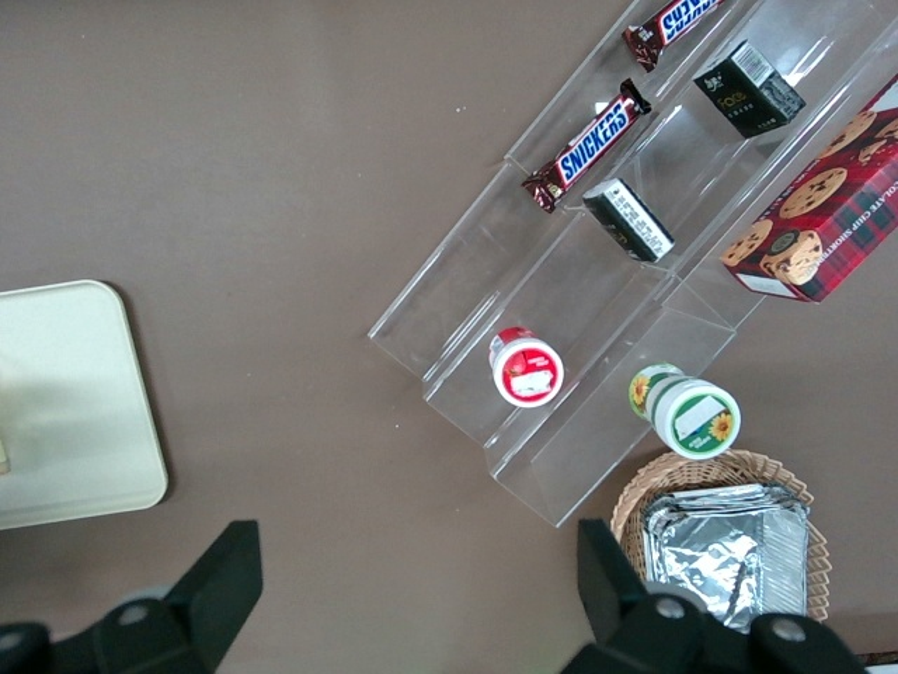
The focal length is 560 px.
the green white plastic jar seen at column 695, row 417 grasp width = 5cm.
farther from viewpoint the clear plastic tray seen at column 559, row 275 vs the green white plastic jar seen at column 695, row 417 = The clear plastic tray.
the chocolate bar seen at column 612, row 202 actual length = 8cm.
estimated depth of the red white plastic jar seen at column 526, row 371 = 40cm.
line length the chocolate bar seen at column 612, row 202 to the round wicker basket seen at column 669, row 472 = 36cm.
